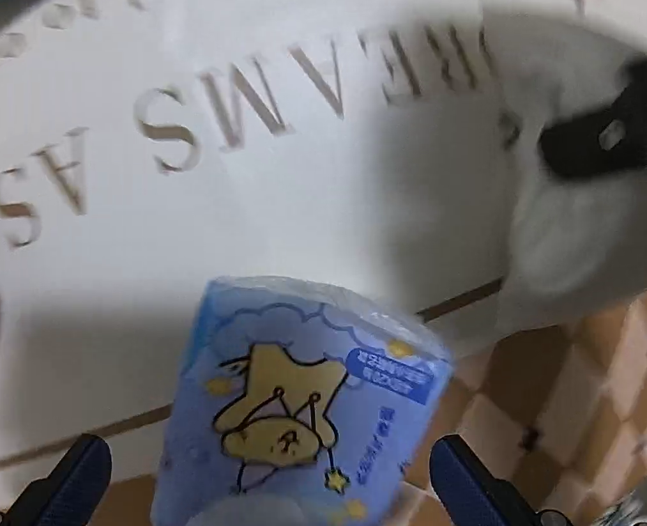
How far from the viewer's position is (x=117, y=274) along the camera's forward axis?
10.1 cm

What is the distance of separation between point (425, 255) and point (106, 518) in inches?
5.79

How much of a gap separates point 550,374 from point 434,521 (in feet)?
0.254

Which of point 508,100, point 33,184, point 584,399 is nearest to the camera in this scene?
point 33,184

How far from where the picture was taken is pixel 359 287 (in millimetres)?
116

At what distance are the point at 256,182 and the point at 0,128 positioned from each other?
8.5cm

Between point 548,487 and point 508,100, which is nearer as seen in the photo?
point 508,100

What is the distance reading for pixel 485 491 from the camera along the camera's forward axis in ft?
0.263

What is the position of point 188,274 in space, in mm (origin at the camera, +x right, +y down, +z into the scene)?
(-38, 3, 105)

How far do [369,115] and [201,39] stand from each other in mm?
54

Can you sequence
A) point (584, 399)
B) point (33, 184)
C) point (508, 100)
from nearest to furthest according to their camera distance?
point (33, 184) → point (508, 100) → point (584, 399)

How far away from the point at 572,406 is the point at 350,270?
0.126 meters

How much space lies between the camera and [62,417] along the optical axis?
100 millimetres

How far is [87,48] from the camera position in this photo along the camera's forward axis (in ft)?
0.300

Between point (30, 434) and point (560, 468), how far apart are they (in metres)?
0.231

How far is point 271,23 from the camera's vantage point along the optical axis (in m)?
0.103

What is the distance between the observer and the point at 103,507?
10.6 cm

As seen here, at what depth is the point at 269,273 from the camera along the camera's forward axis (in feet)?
0.361

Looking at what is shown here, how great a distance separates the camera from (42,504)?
0.059 metres

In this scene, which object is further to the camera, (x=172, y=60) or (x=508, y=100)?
(x=508, y=100)

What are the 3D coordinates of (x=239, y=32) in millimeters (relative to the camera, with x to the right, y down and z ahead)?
(-22, -70, 101)

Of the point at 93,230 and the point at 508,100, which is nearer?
the point at 93,230

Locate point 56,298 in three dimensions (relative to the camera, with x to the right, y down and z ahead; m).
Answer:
(-0.079, 0.008, 0.097)
